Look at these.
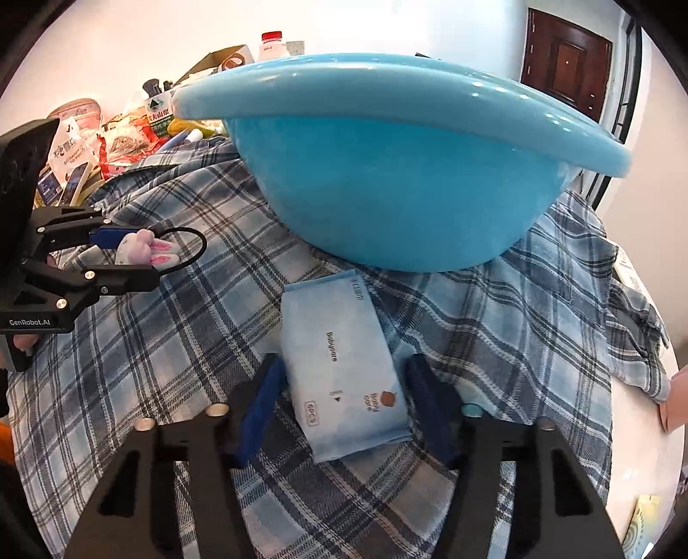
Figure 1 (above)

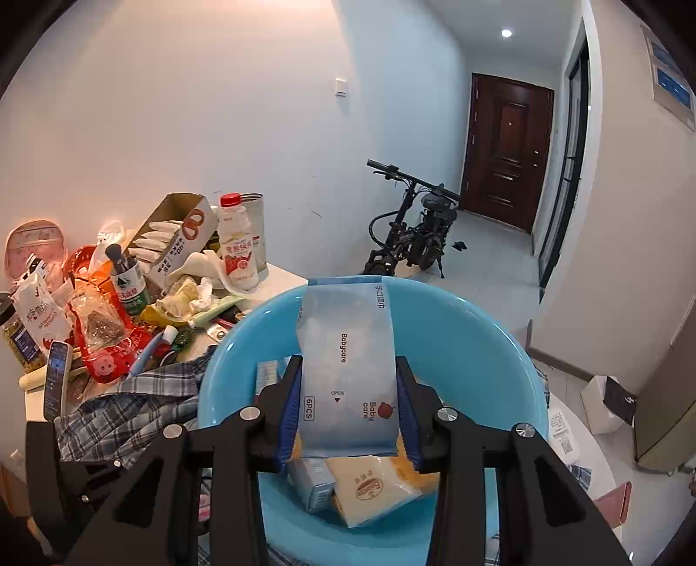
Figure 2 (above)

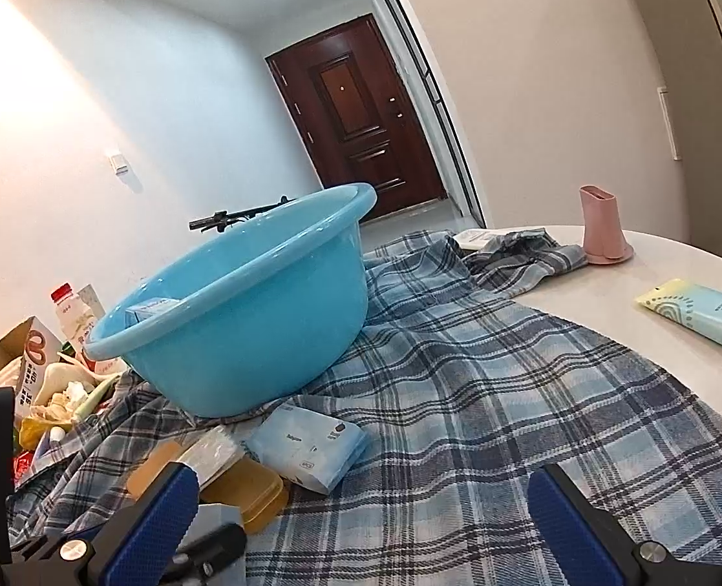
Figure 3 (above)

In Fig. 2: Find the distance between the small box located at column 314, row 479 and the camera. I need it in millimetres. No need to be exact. 159
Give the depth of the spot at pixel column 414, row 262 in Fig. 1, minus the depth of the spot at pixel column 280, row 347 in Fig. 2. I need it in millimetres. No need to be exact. -140
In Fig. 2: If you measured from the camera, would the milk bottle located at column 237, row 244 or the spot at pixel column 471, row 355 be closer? spot at pixel column 471, row 355
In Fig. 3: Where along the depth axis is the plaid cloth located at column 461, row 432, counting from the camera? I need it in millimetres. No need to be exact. 207
